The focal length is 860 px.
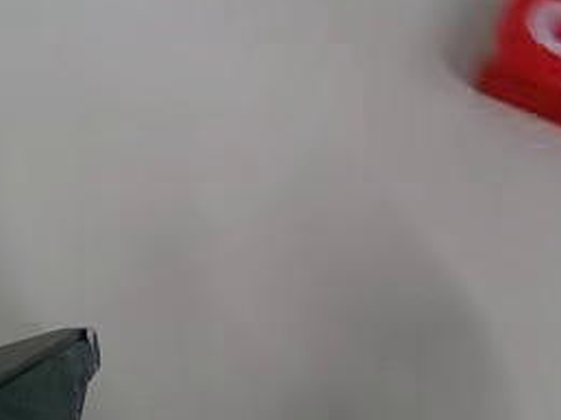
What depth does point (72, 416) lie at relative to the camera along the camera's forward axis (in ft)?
0.323

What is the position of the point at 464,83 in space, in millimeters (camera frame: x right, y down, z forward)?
(35, -24, 163)

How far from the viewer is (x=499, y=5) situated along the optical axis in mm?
172

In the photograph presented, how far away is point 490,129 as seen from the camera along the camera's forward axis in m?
0.159

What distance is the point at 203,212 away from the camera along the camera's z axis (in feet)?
0.481

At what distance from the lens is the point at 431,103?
16.1 cm

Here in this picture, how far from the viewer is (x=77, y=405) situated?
3.96 inches

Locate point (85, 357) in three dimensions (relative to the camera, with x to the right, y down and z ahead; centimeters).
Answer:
(-2.3, 1.7, 10.3)

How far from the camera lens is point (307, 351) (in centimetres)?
13.5

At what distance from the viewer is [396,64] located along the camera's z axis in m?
0.165

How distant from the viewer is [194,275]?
0.141 meters
